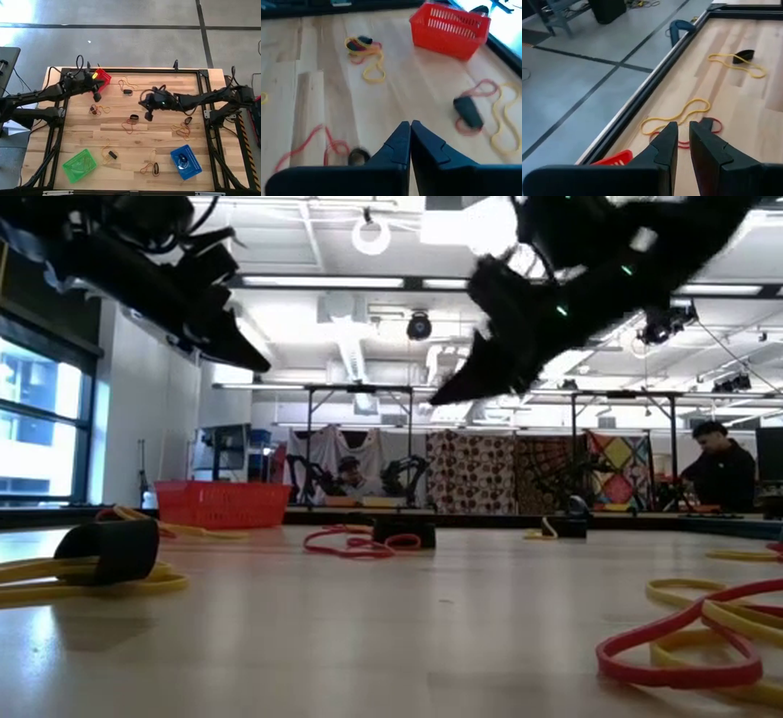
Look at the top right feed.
| the black frame rail at (656,81) offset from gripper (L/R) (metres; count right as positive) | -0.04 |
| forward reach from the gripper tips to the black frame rail at (656,81) (metres) | 0.32 |
